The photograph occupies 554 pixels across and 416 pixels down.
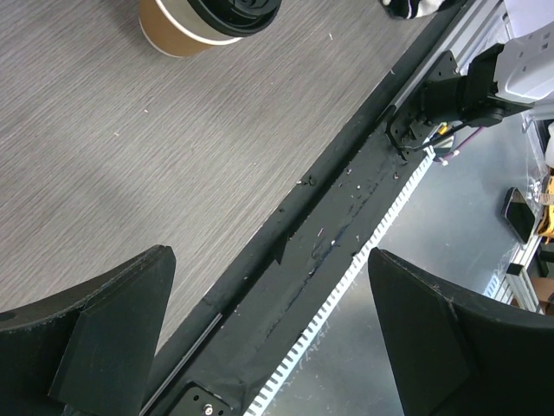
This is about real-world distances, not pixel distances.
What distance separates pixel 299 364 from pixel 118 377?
39.3 centimetres

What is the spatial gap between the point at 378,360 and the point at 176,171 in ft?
1.412

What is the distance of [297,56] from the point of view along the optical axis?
1.316 ft

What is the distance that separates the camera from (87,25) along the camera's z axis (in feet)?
0.931

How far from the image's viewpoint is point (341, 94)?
0.445 metres

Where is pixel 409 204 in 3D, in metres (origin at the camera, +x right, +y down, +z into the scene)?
(0.212, -0.009, 0.543)

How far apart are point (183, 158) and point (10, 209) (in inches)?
5.80

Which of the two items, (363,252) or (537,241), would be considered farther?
(537,241)

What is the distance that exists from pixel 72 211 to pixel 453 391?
308 millimetres

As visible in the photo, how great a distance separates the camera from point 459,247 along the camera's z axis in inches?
25.00

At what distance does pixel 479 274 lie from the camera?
0.689 metres

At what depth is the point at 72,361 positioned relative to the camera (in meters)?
0.074

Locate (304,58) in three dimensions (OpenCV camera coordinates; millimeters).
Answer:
(32, -182, 407)

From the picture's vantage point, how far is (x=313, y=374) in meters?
0.464

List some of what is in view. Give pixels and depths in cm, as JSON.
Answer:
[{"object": "small brown paper cup", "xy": [177, 33], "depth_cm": 24.9}]

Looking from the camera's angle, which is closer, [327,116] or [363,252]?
[327,116]

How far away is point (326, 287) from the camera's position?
1.506 feet

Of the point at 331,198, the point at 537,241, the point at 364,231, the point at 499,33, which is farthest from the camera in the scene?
the point at 537,241
